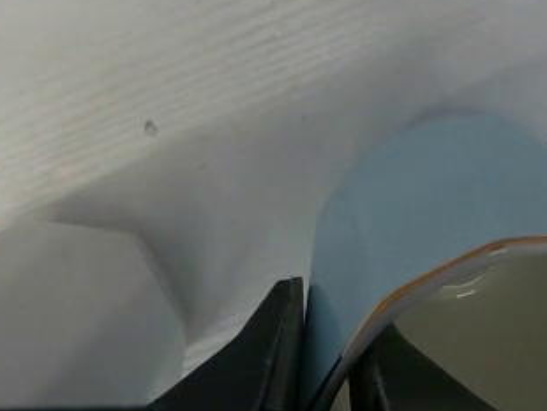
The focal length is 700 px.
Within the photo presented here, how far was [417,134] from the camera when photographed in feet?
0.640

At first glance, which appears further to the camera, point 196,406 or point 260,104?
point 260,104

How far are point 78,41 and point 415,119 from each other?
0.104 m

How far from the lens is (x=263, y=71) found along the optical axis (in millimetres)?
206

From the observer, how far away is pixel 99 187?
22.6 cm

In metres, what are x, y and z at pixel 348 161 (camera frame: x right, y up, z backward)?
(0.023, 0.013, -0.210)

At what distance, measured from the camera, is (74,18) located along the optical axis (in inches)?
8.29

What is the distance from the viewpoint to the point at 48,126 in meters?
0.222

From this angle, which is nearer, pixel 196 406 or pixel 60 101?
pixel 196 406

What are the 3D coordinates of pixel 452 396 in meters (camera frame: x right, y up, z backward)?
(0.021, -0.023, -0.082)

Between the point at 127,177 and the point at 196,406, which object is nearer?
the point at 196,406

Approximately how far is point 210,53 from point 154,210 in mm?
54

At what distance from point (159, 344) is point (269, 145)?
6.6 centimetres

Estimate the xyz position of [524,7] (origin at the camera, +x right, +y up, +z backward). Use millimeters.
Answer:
(71, 56, -189)

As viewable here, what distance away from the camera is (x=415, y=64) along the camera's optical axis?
199 mm

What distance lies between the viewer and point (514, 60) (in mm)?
194

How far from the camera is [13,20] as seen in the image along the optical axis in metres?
0.214

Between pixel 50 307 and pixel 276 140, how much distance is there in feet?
0.278

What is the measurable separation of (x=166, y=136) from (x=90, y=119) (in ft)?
0.080

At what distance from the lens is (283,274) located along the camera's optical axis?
0.738 ft

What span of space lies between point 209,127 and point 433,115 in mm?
68
